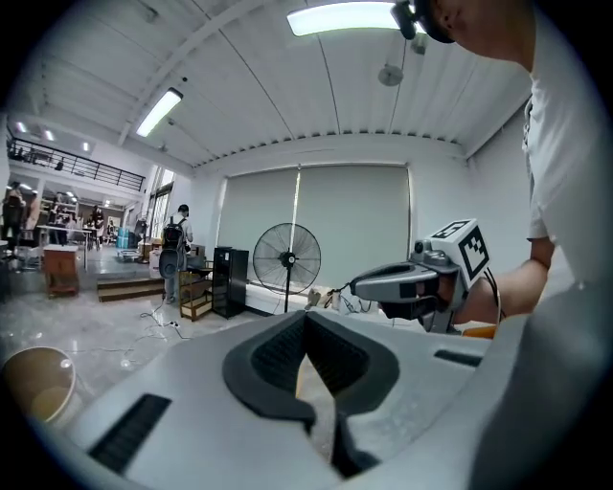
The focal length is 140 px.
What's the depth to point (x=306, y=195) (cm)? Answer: It's 229.4 cm away.
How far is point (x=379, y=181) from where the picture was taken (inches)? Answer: The camera is 77.2 in from point (x=379, y=181).
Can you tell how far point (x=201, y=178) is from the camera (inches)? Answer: Approximately 114.3 in.
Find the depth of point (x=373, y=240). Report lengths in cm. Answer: I'd say 192.8 cm.
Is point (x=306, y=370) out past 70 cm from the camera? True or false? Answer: True
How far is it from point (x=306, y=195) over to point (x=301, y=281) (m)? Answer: Close to 1.399 m.
